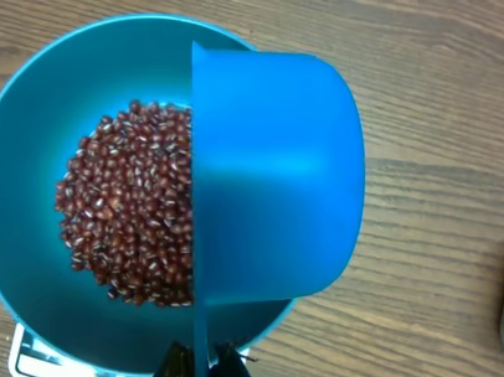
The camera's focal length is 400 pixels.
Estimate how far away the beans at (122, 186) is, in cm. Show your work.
Physical size ≈ 11.3 cm
Endpoints: (122, 111), (124, 300)
Apparent size = sqrt((124 - 122)^2 + (300 - 111)^2) = 189 px
Distance from the camera = focal length * physical size / apparent size = 400 * 11.3 / 189 = 23.9 cm
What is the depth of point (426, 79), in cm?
28.7
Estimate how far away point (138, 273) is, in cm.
23.2
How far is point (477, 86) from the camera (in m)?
0.287
